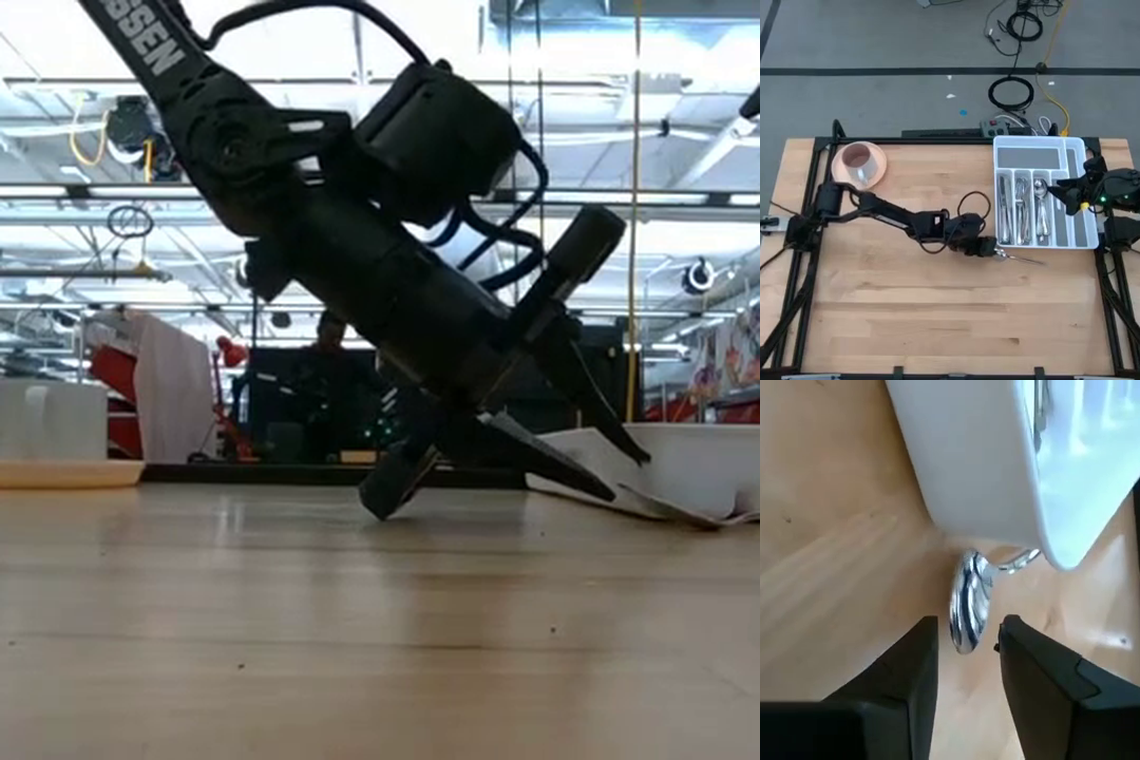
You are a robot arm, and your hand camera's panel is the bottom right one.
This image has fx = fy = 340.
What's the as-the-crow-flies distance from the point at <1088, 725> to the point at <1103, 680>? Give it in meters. About 0.013 meters.
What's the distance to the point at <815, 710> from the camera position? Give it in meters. It's about 0.033 meters away.
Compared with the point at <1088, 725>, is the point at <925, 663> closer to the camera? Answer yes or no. No.
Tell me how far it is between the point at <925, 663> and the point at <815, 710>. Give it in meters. Roughly 0.048 meters.
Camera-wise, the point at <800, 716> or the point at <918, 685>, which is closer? That would be the point at <800, 716>.
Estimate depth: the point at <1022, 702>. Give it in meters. 0.084 meters.
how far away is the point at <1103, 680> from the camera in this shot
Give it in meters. Close to 0.067 meters.
